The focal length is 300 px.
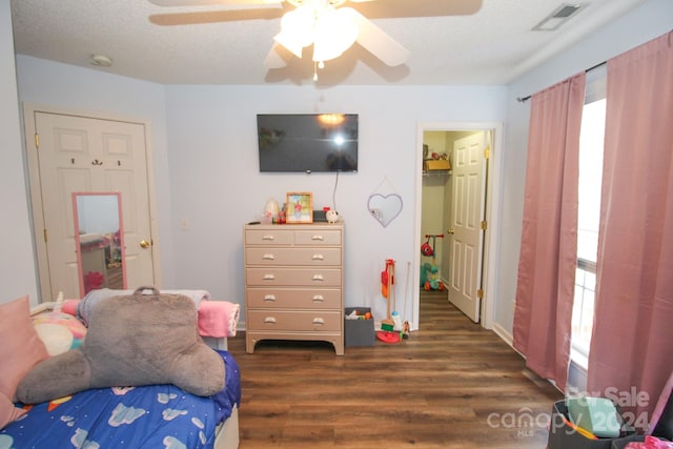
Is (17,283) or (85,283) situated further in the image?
(85,283)

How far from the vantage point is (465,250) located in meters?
3.44

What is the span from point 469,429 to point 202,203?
283cm

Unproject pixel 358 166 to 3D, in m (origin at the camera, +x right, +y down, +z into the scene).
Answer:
(0.21, -0.56, 2.91)

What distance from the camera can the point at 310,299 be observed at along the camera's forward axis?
2.62 metres

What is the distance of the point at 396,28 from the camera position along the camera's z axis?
187 cm

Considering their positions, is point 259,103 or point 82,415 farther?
point 259,103

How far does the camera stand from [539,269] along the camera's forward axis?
2221 millimetres

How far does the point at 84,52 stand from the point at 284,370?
2.81 m

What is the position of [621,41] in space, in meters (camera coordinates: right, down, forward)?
(1.62, -1.04, 1.70)

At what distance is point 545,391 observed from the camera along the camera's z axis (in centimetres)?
215

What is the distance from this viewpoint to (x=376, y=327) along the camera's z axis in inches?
120

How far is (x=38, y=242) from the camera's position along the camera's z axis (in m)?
2.30

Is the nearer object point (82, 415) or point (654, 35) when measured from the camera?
point (82, 415)

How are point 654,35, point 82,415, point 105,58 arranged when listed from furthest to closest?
point 105,58 → point 654,35 → point 82,415

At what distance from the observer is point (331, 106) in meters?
2.87

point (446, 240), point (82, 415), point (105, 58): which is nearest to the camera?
point (82, 415)

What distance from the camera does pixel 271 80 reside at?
8.95 feet

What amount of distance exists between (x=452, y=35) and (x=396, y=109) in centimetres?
96

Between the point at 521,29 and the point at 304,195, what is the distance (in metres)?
1.99

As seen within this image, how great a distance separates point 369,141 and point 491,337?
2.25m

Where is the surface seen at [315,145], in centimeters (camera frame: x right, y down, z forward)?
(-19, -75, 284)

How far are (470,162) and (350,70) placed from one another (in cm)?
169
